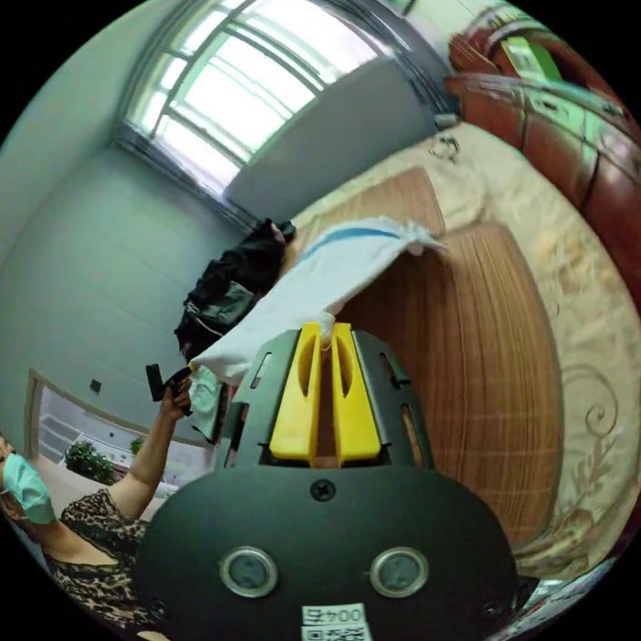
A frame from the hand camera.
In terms of distance to the camera, which is greater: pixel (224, 177) or pixel (362, 187)? pixel (224, 177)
please estimate depth for pixel (412, 159) 0.87m
How far from the camera would you say pixel (163, 235) is? 1.92m
